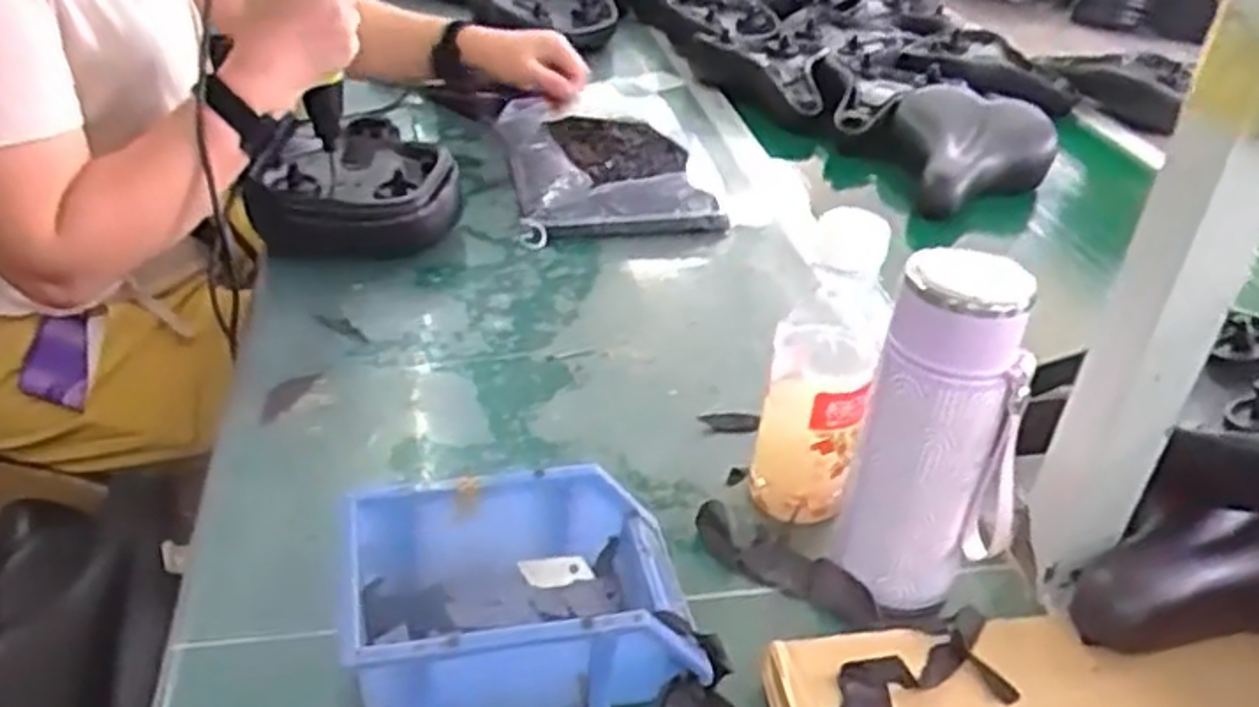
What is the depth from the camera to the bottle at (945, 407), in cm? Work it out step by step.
Edges: (998, 254), (901, 612)
Actual size across the line of sight ≈ 20.5 cm
Size in pixels = √((998 − 901)² + (612 − 254)²) = 371 px
Focal length ≈ 1020 px
Distance = focal length × actual size / size in pixels = 1020 × 20.5 / 371 = 56.4 cm
